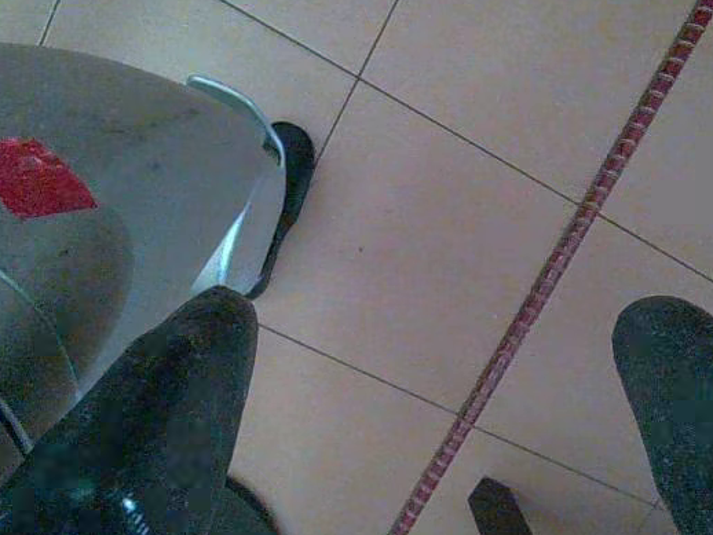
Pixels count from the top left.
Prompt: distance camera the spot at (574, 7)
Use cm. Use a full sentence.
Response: From the lens, the spot at (574, 7) is about 58.2 centimeters away.

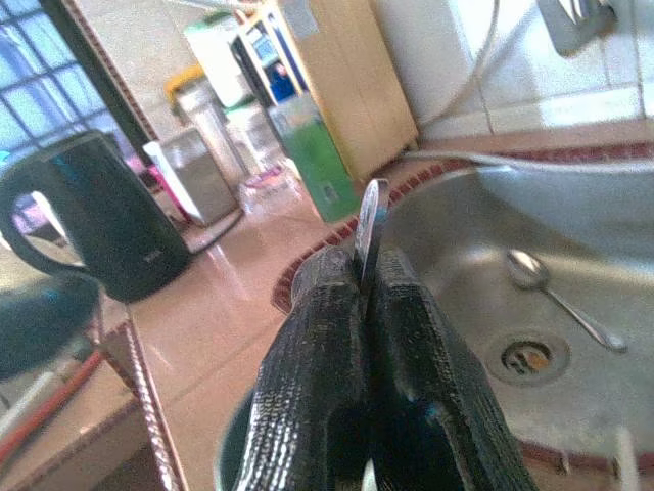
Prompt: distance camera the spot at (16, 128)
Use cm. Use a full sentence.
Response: From the lens, the spot at (16, 128) is about 101.5 centimeters away.

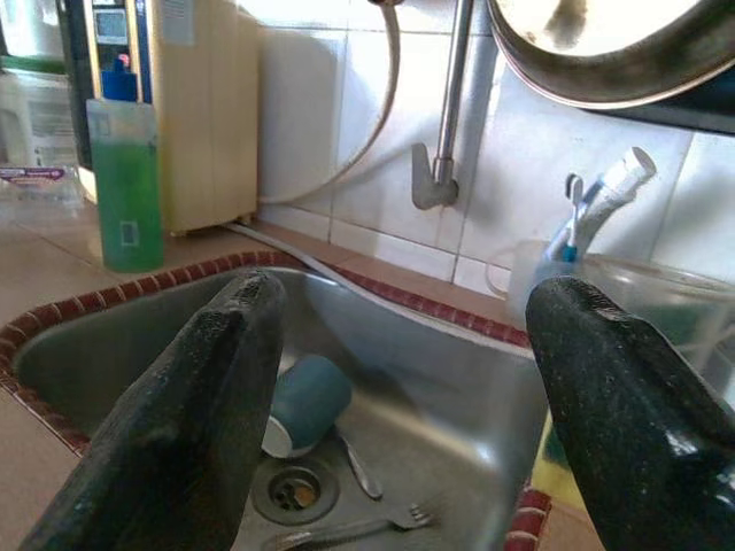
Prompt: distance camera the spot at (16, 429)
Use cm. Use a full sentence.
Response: From the lens, the spot at (16, 429) is about 27.1 centimeters away.

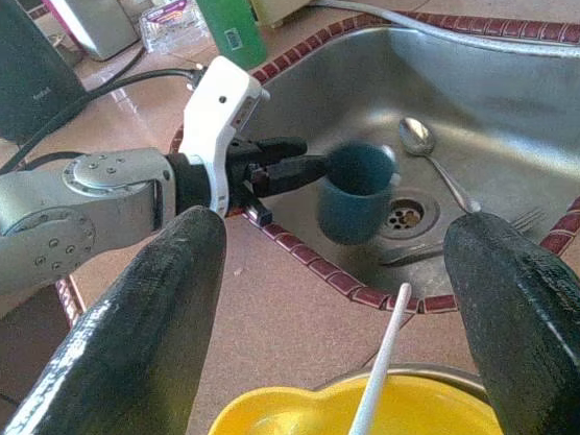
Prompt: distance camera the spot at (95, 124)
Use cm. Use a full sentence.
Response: From the lens, the spot at (95, 124) is about 61.3 centimeters away.

